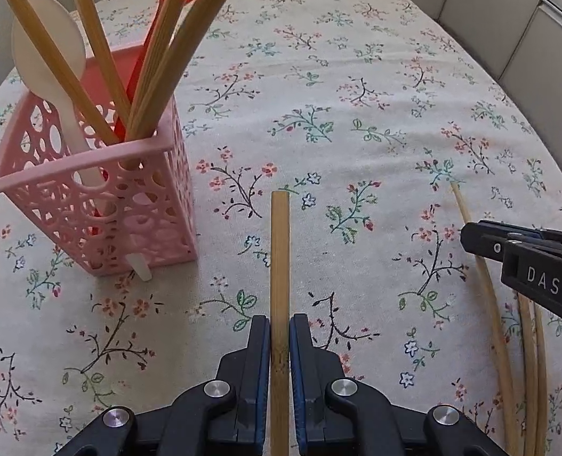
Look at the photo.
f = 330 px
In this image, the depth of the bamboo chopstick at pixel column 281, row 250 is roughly 133 mm.
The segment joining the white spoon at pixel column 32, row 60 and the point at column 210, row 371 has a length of 178 mm.
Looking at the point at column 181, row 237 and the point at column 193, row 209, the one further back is the point at column 193, row 209.
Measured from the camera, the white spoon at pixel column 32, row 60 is 103 mm away.
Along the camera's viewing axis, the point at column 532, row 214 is 225 mm out.
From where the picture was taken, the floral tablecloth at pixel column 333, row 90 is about 275 mm away.
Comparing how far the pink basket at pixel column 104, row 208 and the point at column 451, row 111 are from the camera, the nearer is the pink basket at pixel column 104, row 208.
